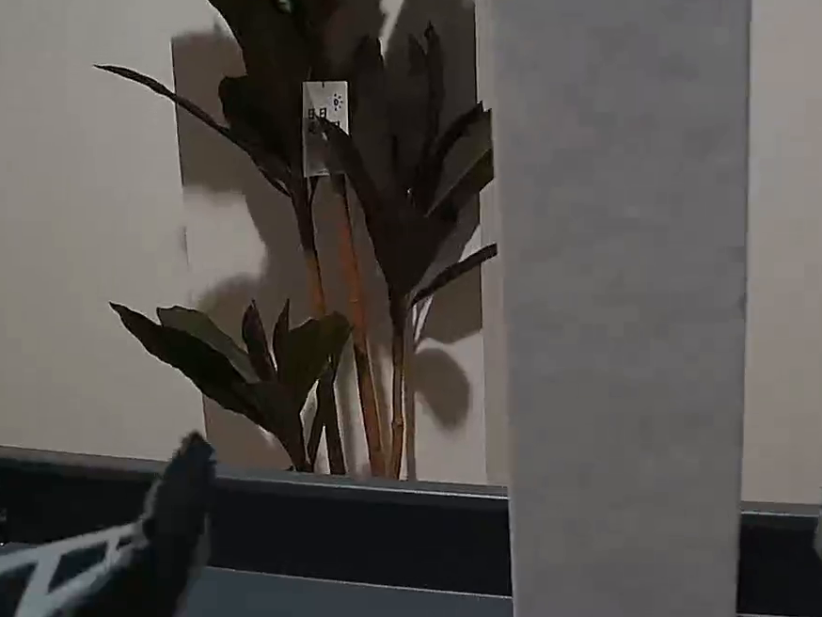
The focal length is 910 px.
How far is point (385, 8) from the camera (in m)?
1.327
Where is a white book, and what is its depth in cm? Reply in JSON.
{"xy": [629, 515], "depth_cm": 15.5}
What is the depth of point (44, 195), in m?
1.688
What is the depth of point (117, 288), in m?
1.705
